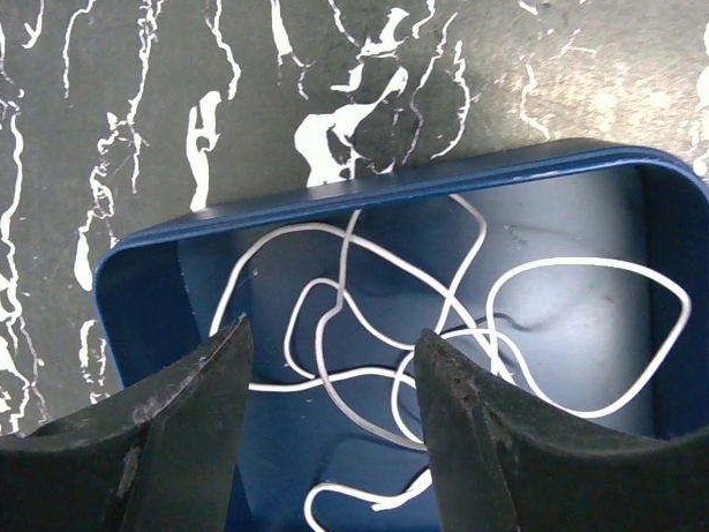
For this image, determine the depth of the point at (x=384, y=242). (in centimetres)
19.5

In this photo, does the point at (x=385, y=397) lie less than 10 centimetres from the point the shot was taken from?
No.

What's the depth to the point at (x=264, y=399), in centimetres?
22.7

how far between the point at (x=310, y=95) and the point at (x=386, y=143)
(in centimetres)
3.4

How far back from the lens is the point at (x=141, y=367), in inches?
7.1

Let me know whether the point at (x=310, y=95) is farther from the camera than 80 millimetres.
Yes.

